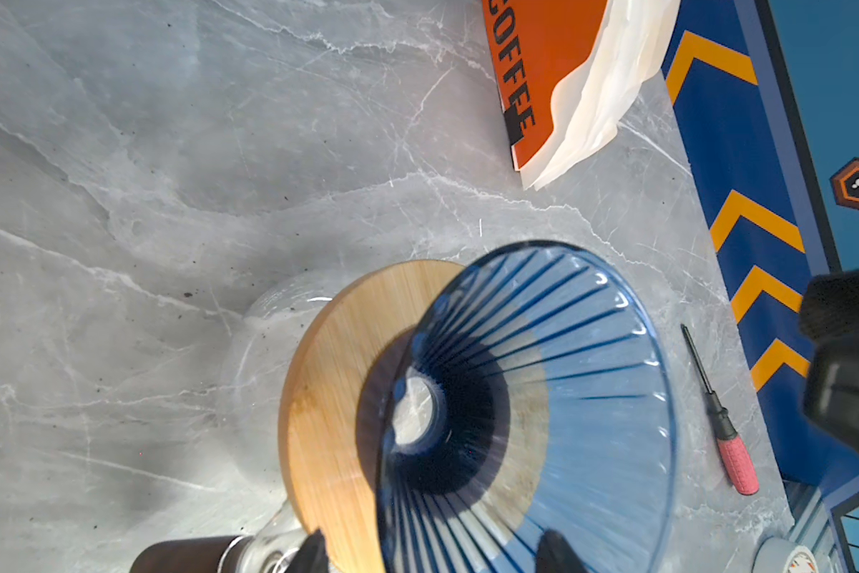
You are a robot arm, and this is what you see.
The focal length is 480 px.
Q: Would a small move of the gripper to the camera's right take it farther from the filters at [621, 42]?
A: No
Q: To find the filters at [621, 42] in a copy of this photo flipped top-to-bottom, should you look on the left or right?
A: Right
